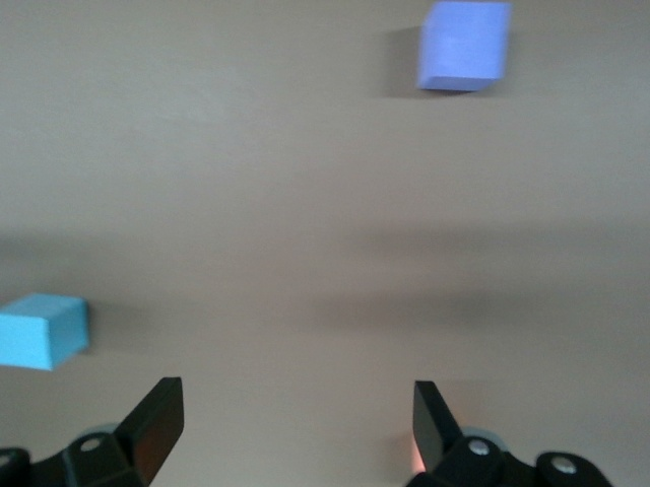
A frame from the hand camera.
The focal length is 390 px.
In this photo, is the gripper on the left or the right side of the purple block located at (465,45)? left
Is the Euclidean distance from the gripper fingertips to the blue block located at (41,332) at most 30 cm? No.
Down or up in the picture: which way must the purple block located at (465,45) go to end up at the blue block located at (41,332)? down
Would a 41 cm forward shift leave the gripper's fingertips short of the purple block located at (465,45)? No.
